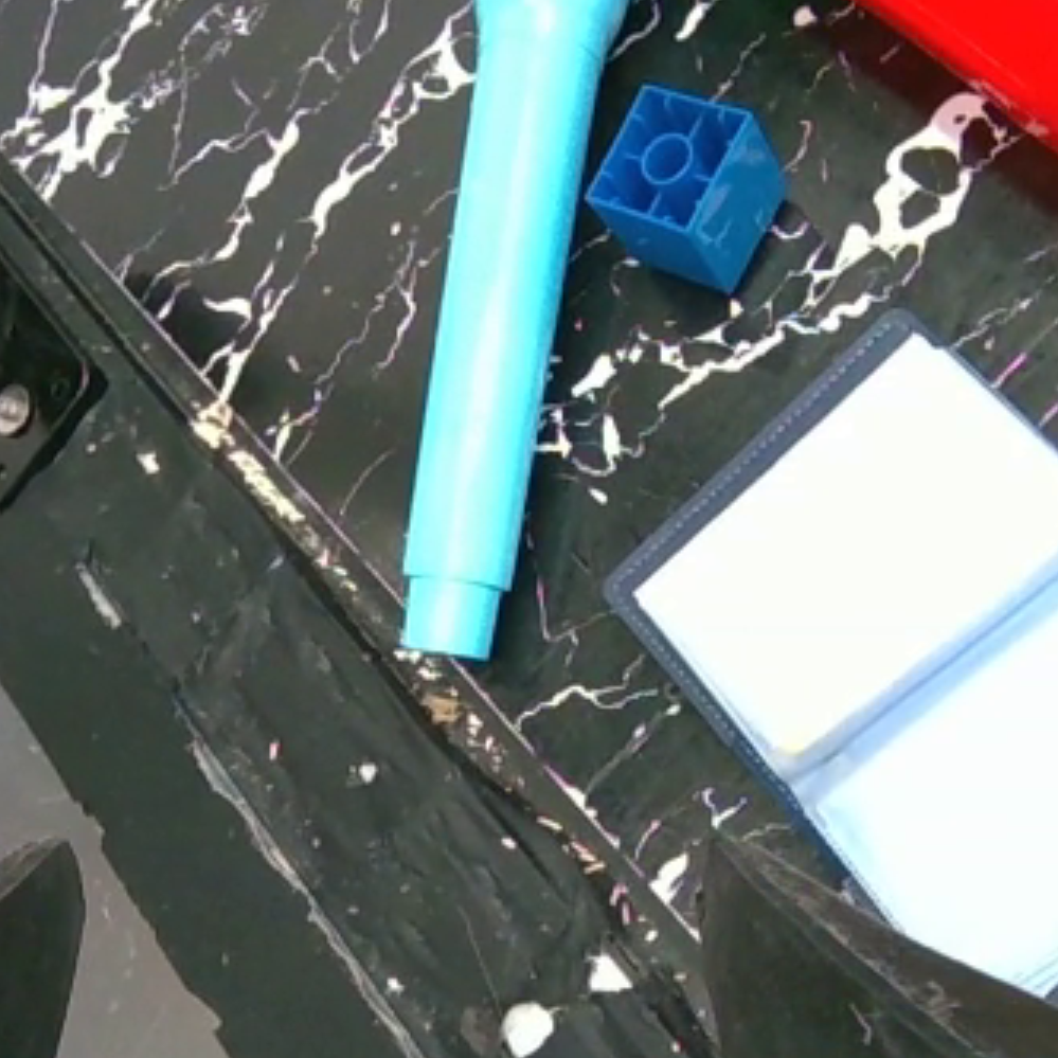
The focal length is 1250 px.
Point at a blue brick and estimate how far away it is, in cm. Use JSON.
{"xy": [691, 182], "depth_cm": 31.0}
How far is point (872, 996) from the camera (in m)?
0.10
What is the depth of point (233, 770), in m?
0.41
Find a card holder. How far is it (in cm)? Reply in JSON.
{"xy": [1027, 725], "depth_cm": 28.2}
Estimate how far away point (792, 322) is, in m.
0.33
